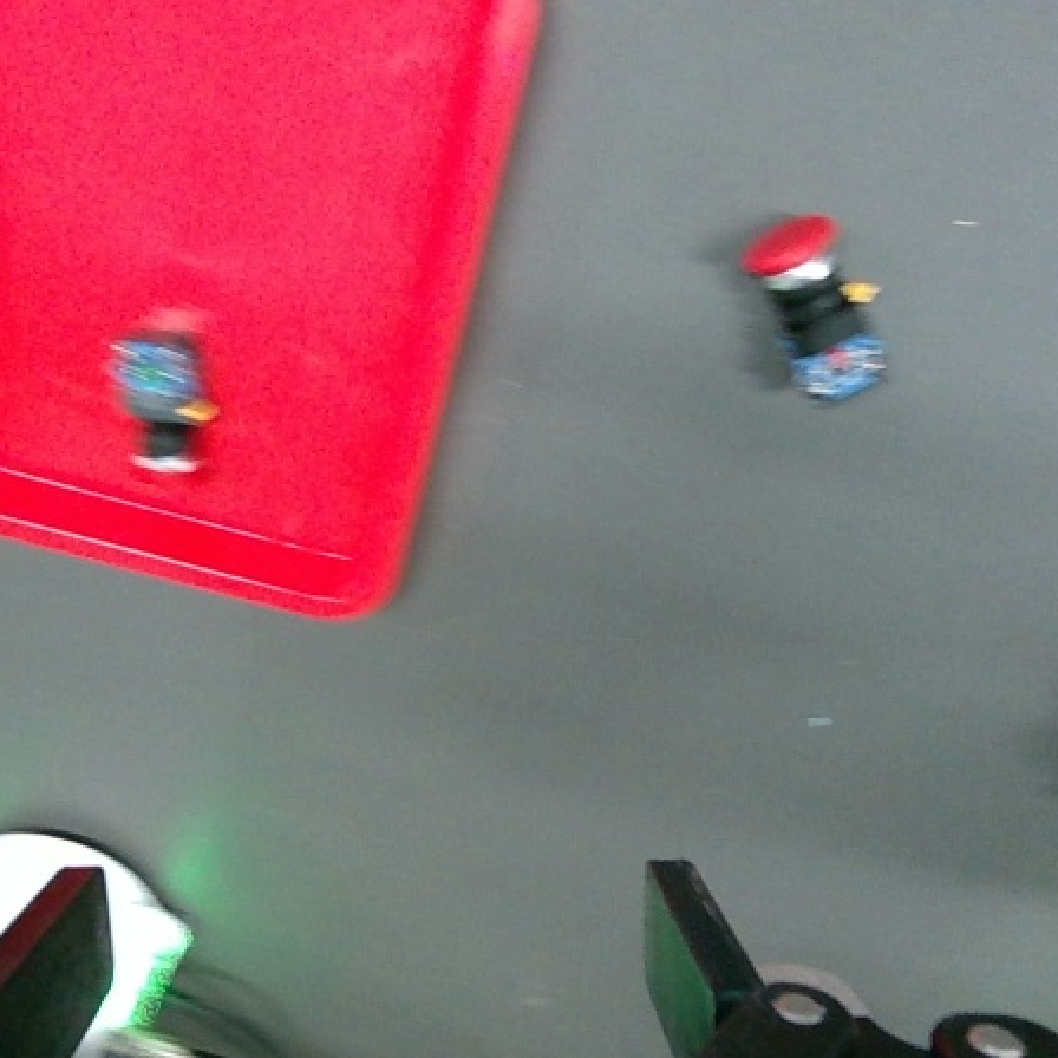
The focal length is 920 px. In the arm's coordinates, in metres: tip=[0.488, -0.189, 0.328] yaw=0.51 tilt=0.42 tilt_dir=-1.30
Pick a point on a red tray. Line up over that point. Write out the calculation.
Red tray: pixel (272, 166)
Where the gripper would land: (486, 382)
Error right in the image ~ -0.097 m
Error up in the image ~ 0.100 m
Image right, in the arm's axes = (cos(yaw), sin(yaw)) = (cos(0.51), sin(0.51)) = (0.873, 0.488)
Image up, in the arm's axes = (-sin(yaw), cos(yaw)) = (-0.488, 0.873)
Move = error right * image right + error up * image up = -0.097 * (0.873, 0.488) + 0.100 * (-0.488, 0.873) = (-0.133, 0.040) m
New position = tip + move = (0.488, -0.189) + (-0.133, 0.040) = (0.355, -0.149) m
Distance to move = sqrt((-0.133)**2 + 0.040**2) = 0.139 m
Lined up before the move (within 0.02 m)? 0.139 >= 0.02, so no
